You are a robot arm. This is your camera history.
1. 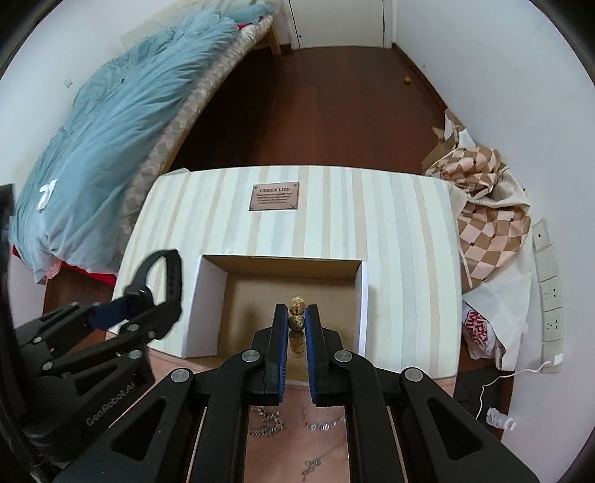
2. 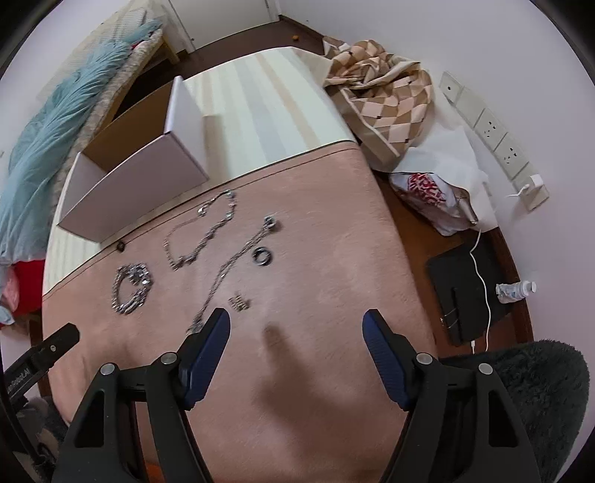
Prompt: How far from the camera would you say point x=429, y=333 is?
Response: 5.4 inches.

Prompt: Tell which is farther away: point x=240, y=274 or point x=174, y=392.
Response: Point x=240, y=274.

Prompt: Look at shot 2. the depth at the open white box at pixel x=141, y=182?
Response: 6.5 inches.

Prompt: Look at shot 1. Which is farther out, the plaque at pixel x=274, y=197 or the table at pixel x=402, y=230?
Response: The plaque.

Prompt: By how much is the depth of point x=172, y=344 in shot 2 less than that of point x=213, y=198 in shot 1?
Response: 8.0 inches.

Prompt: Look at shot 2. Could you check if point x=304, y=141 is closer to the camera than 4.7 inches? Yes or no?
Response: No.

